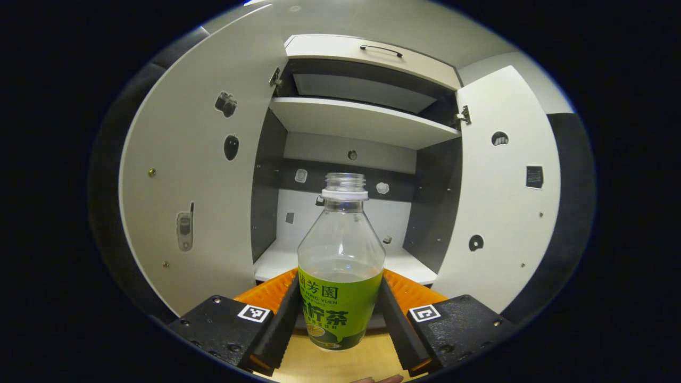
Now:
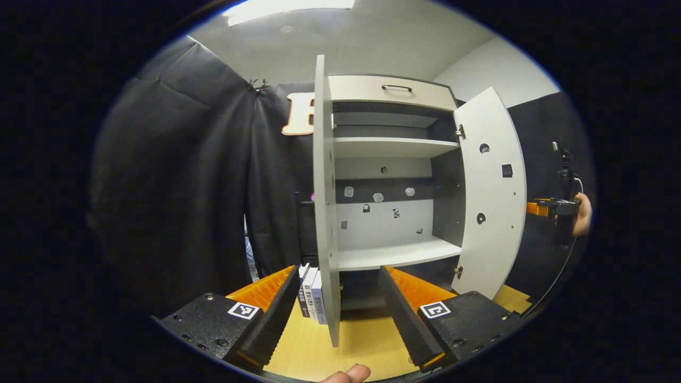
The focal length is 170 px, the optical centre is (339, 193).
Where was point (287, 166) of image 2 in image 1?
hidden
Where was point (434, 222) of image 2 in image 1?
[408, 232]
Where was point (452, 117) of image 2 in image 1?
[454, 98]
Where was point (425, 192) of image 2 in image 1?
[402, 193]
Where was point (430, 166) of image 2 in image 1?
[414, 160]
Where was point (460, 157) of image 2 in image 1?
[459, 150]
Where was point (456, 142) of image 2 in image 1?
[456, 129]
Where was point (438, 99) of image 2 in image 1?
[437, 72]
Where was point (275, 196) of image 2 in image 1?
hidden
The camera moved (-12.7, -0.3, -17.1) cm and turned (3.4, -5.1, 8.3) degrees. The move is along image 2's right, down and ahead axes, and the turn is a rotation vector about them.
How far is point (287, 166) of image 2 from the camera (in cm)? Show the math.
Match in image 1: hidden, so can't triangulate
Estimated depth ≈ 80.6 cm
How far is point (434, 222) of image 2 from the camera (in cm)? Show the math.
Match in image 1: (408, 232)
Lens distortion: too large to triangulate
Estimated depth ≈ 71.8 cm
